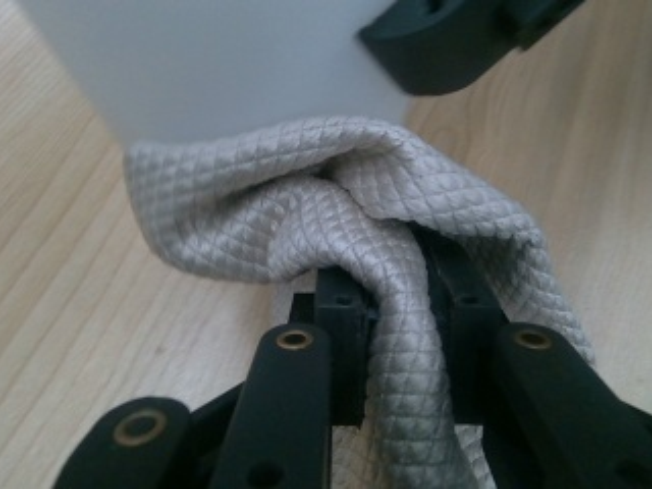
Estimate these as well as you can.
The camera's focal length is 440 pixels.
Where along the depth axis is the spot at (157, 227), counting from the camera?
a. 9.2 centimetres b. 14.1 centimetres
a
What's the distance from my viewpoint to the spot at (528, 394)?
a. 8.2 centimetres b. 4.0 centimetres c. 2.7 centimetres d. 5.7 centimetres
d
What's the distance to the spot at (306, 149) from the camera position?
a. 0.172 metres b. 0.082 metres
b
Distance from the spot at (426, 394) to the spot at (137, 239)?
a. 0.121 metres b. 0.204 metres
a
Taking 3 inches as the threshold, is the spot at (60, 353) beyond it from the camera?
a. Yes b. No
a
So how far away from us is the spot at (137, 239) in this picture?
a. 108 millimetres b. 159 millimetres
b
